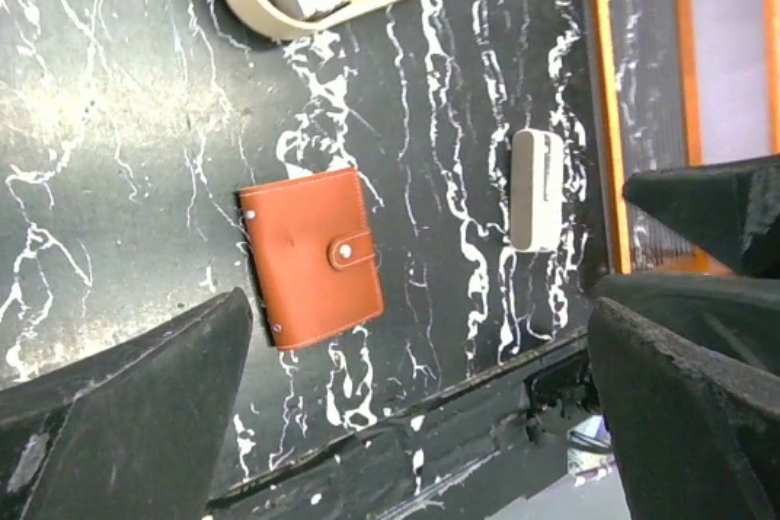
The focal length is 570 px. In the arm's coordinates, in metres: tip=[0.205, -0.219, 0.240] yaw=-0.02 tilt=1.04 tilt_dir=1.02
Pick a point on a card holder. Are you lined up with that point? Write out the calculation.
Card holder: pixel (312, 243)
Going straight down, the gripper lands at: (161, 256)
Error right in the picture ≈ 0.086 m
Error up in the picture ≈ 0.005 m
Picture right, in the arm's axes = (cos(yaw), sin(yaw)) = (cos(-0.02), sin(-0.02)) = (1.000, -0.020)
Picture up, in the arm's axes = (-sin(yaw), cos(yaw)) = (0.020, 1.000)
Move = error right × picture right + error up × picture up = 0.086 × (1.000, -0.020) + 0.005 × (0.020, 1.000) = (0.086, 0.003) m
Goal = tip + move = (0.205, -0.219) + (0.086, 0.003) = (0.291, -0.216) m
Length of the move = √(0.086² + 0.003²) = 0.086 m
Lined up (within 0.02 m)? 0.086 ≥ 0.02, so no
